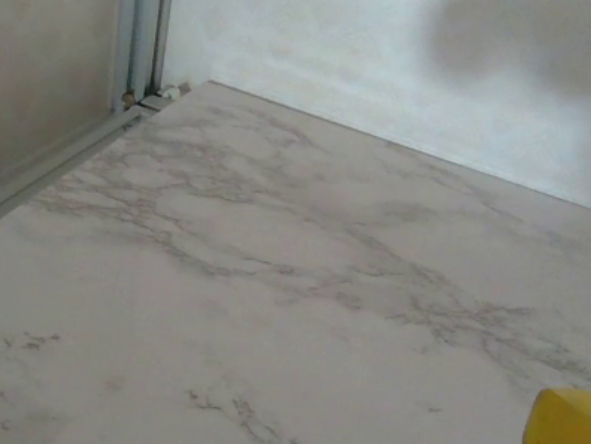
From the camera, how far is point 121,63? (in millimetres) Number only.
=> 518
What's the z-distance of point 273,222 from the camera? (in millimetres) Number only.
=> 365
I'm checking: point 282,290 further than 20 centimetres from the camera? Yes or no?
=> Yes
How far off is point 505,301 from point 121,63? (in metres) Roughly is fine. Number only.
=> 0.38
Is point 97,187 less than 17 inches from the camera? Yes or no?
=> Yes
